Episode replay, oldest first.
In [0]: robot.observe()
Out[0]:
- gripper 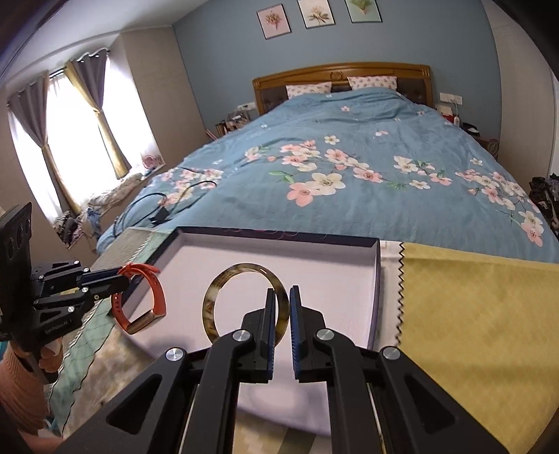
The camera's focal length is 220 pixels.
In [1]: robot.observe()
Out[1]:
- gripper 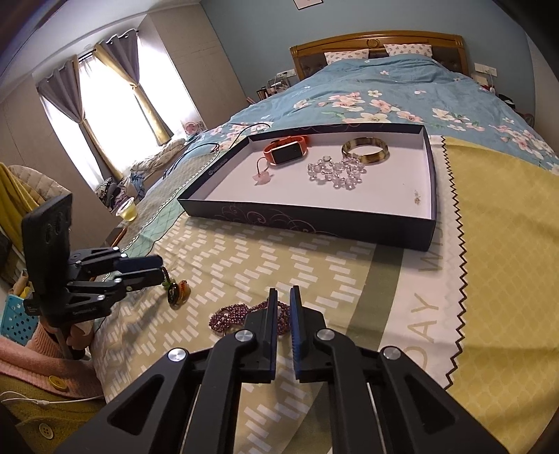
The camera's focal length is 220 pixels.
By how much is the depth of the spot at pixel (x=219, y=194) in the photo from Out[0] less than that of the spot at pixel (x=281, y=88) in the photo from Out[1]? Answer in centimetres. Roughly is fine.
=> 153 cm.
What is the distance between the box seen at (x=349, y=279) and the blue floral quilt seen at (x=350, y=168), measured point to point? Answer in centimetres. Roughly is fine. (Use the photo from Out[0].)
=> 45 cm.
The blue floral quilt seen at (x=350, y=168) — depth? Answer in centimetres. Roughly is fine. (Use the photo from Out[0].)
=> 56 cm.
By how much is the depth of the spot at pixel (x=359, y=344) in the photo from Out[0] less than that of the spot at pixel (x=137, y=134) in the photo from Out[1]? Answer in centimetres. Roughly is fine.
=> 170 cm.
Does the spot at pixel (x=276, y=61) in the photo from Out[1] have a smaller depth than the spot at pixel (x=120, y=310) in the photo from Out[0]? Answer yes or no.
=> No.
